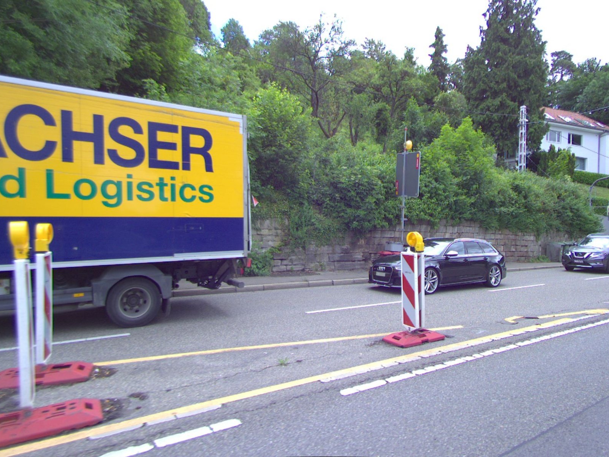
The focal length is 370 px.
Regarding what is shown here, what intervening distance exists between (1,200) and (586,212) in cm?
2934

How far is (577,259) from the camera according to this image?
16.2 meters

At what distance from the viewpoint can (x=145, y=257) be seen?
19.8ft

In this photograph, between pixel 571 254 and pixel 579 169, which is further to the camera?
pixel 579 169

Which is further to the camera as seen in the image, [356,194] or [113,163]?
[356,194]

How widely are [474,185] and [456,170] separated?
43.2 inches

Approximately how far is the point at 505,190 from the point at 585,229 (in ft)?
32.9

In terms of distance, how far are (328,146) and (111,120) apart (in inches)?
333

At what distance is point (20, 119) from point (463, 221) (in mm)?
16226

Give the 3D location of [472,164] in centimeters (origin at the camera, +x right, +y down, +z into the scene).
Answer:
(780, -283, 1687)

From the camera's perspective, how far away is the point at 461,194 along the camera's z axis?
52.5 ft

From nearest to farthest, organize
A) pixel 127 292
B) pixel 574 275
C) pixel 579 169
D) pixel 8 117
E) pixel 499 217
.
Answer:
pixel 8 117 → pixel 127 292 → pixel 574 275 → pixel 499 217 → pixel 579 169

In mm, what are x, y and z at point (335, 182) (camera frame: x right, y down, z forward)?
(1200, -1716, 14454)

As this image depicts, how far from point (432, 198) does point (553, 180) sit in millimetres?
13528

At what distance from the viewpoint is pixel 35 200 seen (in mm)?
5395

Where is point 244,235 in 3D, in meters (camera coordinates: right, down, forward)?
(-1.08, 0.12, 6.86)

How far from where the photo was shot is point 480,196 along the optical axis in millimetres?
17333

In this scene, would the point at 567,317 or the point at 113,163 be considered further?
the point at 567,317

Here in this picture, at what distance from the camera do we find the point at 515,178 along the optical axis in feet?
64.4

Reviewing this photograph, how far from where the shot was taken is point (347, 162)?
14.5 m

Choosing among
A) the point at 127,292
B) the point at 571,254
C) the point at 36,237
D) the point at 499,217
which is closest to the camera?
the point at 36,237

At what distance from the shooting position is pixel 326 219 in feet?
44.2

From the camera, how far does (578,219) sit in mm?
22565
